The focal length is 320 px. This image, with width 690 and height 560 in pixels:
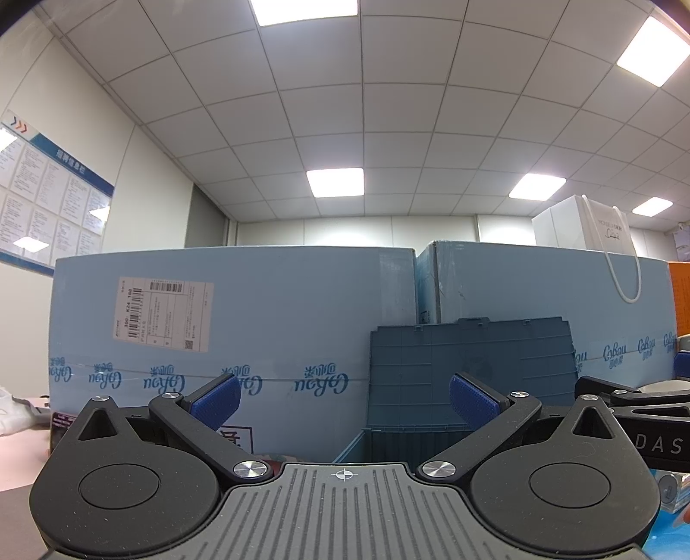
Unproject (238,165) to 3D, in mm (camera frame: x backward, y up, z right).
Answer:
(-2897, 1323, -1075)

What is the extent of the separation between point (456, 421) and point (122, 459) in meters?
0.26

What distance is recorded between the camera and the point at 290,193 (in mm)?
3584

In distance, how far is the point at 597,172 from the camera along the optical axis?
2.62 metres

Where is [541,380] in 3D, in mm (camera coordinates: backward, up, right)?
(-250, -76, 180)

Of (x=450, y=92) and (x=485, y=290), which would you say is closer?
(x=485, y=290)

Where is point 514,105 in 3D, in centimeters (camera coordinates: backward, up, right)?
(-194.3, 150.8, 131.9)

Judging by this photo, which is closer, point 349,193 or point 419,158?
point 419,158

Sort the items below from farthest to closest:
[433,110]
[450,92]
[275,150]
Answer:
[275,150], [433,110], [450,92]

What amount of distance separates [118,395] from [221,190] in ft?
11.71

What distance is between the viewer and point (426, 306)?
0.32 metres

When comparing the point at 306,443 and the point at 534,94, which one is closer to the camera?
the point at 306,443

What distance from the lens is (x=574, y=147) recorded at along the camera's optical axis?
2291 mm

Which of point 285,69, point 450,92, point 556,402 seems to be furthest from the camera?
point 450,92

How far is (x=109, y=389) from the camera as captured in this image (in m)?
0.29

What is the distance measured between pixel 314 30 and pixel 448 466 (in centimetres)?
210.8

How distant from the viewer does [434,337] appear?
298mm

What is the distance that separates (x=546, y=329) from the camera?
0.27 meters

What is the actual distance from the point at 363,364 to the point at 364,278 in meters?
0.09

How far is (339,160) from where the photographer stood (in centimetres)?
293.5

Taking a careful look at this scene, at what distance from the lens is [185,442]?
0.231 feet

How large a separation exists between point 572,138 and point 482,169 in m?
1.05

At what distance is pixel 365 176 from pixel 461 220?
1.66m
